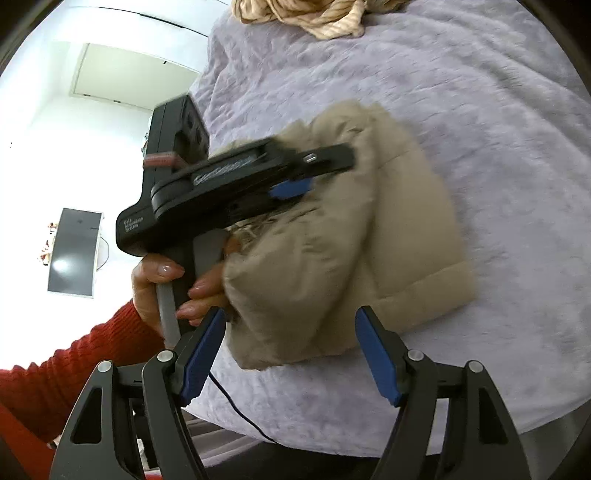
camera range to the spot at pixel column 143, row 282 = 0.139 metres
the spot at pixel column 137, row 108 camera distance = 2.007 metres
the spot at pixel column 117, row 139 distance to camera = 1.710 metres
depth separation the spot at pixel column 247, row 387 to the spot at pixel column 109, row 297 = 0.949 metres
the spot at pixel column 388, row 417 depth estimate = 0.176 metres
